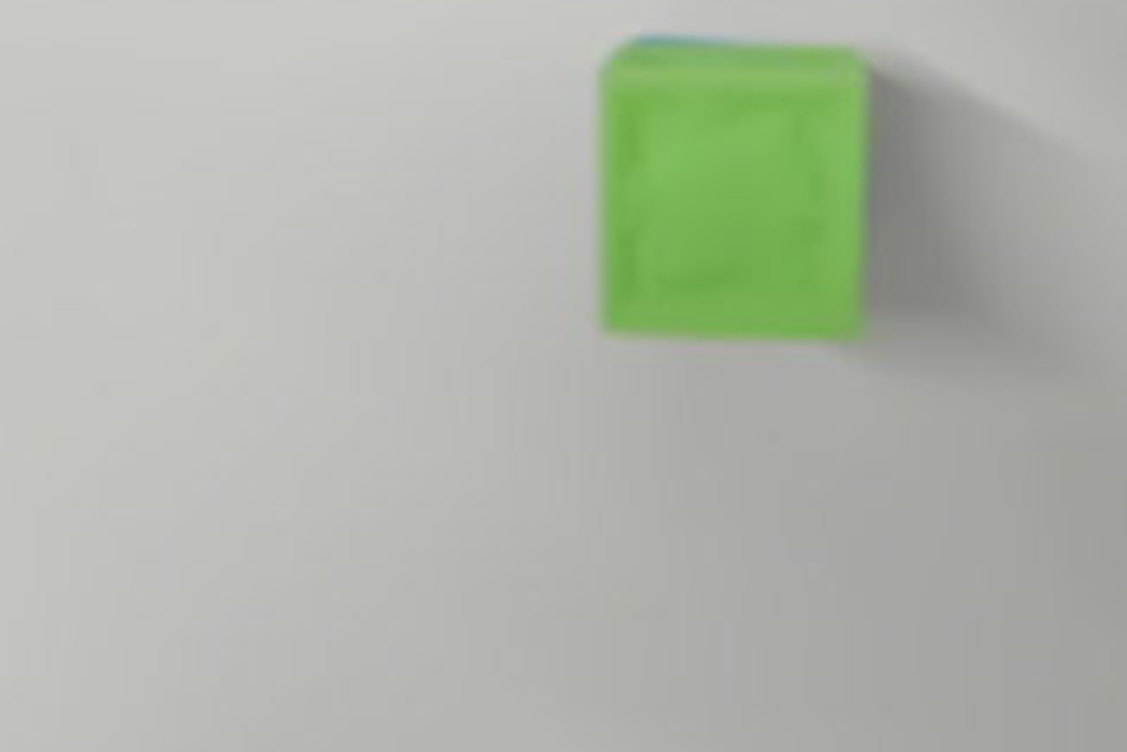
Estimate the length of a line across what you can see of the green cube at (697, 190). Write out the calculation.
Real size ≈ 5.3 cm
Edge pixels: (603, 190), (862, 190)
Apparent size = 862 − 603 = 259 px
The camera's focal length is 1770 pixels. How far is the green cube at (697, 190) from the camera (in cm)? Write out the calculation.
Depth = focal length × real size / apparent size = 1770 × 5.3 / 259 = 36.2 cm
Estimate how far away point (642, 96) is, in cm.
35.3
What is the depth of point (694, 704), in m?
0.499
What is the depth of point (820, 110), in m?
0.357
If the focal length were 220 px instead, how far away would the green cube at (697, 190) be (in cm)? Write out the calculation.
Depth = focal length × real size / apparent size = 220 × 5.3 / 259 = 4.5 cm
